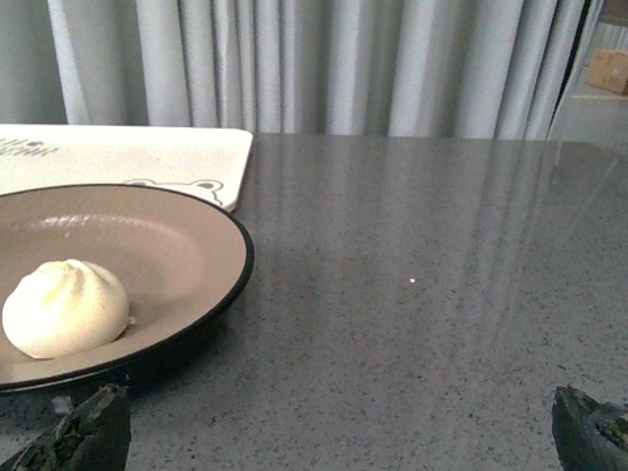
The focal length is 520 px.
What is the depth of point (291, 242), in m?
0.423
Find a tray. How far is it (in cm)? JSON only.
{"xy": [64, 160], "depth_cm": 59.1}
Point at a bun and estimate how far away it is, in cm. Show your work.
Pixel: (64, 307)
Edges: (1, 320), (127, 295)
Size in the image = sqrt((127 - 1)^2 + (320 - 295)^2) = 128 px
Actual size: about 5.9 cm
Distance from the camera = focal length * actual size / size in the image = 520 * 5.9 / 128 = 24.0 cm
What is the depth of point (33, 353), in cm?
23.8
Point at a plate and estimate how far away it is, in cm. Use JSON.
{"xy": [176, 245], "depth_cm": 33.4}
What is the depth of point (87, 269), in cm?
24.9
